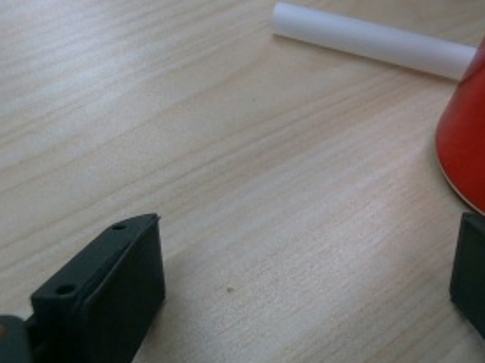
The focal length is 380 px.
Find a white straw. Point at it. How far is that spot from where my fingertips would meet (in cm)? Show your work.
Where the fingertips would meet: at (312, 236), depth ≈ 11.4 cm
White straw: at (400, 48), depth ≈ 14.1 cm
Ahead = object depth - fingertip depth = 14.1 - 11.4 = 2.7 cm
Right of the fingertips ≈ 3.5 cm
Down from the fingertips ≈ -6.8 cm
Straight-line distance = √(ahead² + right² + down²) = √(2.7² + 3.5² + (-6.8)²) = 8.1 cm
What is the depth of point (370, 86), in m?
0.14
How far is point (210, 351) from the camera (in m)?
0.10
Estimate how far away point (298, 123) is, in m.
0.13
